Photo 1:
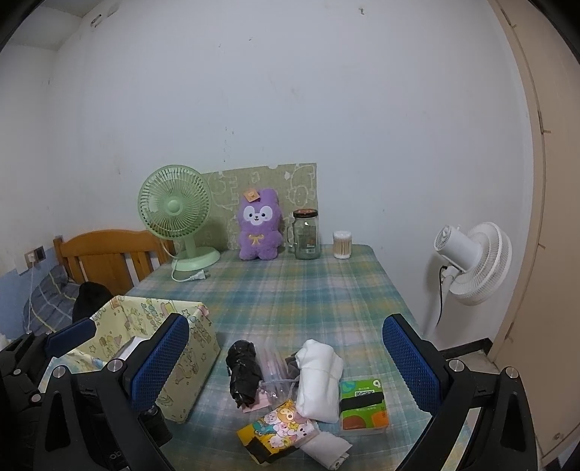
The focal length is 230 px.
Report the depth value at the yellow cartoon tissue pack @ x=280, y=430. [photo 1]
Roughly 177 mm.

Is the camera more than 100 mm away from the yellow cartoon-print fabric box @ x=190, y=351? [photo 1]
Yep

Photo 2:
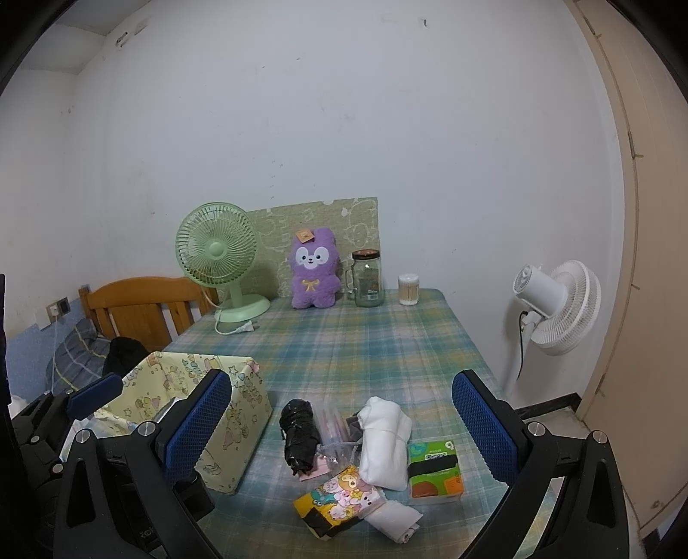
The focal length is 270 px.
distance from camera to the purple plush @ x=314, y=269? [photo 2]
The depth is 702 mm.

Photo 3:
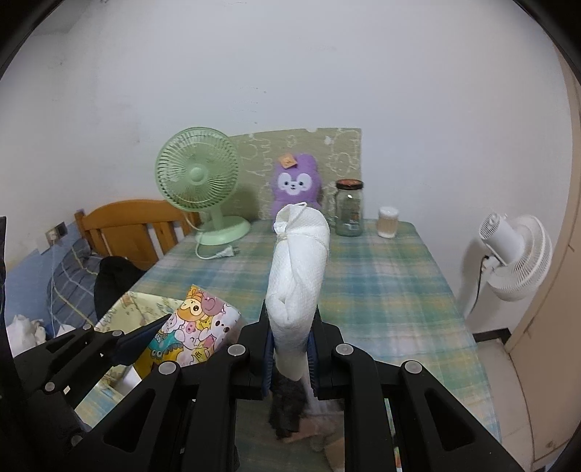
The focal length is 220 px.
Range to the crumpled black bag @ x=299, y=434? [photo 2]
Roughly 260 mm from the viewpoint.

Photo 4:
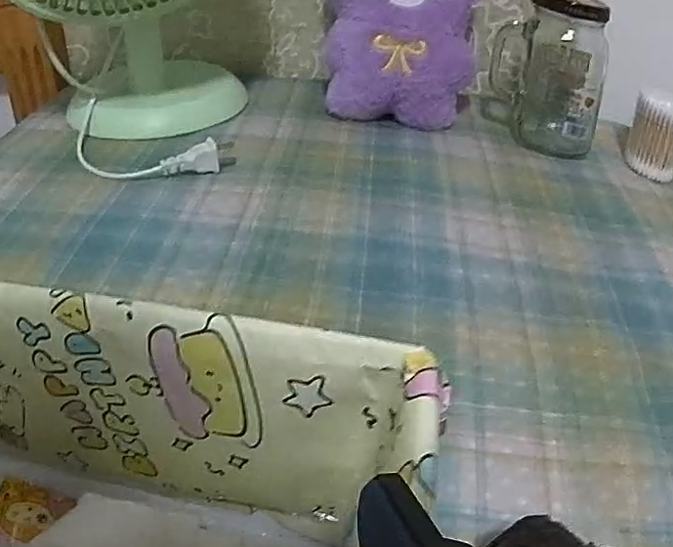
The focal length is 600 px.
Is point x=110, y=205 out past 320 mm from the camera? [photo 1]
Yep

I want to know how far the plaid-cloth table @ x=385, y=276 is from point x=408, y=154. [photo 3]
Straight line: 390 mm.

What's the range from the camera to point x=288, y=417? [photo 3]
Somewhere near 165 mm.

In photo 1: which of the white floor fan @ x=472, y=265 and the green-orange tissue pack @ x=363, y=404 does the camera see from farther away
The more distant is the white floor fan.

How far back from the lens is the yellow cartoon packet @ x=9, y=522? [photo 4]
Around 167 mm.

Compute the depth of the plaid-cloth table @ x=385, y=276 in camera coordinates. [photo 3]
Somewhere near 421 mm.

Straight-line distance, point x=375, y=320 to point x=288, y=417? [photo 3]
Best guess: 216 mm.

